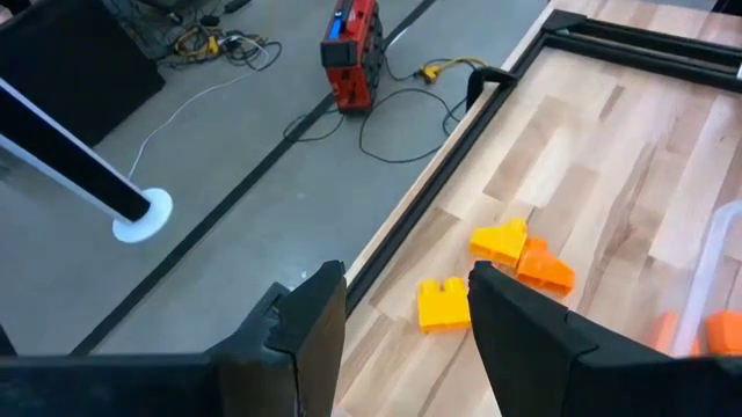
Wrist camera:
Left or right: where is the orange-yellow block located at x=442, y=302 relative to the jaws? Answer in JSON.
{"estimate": "right"}

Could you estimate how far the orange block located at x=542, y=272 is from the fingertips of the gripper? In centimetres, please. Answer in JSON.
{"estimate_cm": 38.7}

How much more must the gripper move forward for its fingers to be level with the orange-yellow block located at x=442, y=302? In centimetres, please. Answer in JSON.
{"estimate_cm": 29.0}

